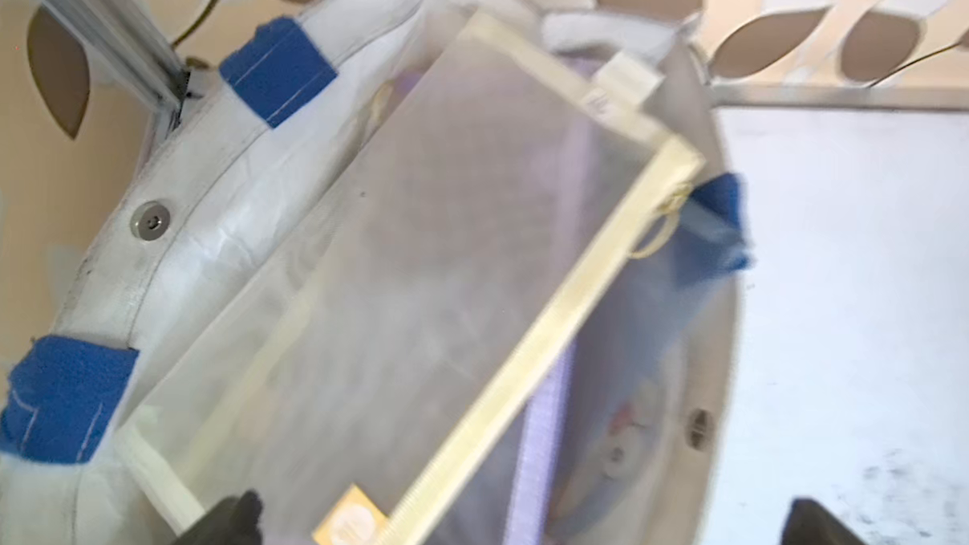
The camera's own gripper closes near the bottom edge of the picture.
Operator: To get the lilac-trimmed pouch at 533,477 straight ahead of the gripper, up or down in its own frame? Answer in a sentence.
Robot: In the gripper's own frame, the vertical direction toward the lilac-trimmed pouch at 533,477 is down.
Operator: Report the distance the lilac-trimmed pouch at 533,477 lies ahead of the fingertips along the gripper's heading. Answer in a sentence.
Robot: For the fingertips to be even with the lilac-trimmed pouch at 533,477, the arm must advance 7.2 cm.
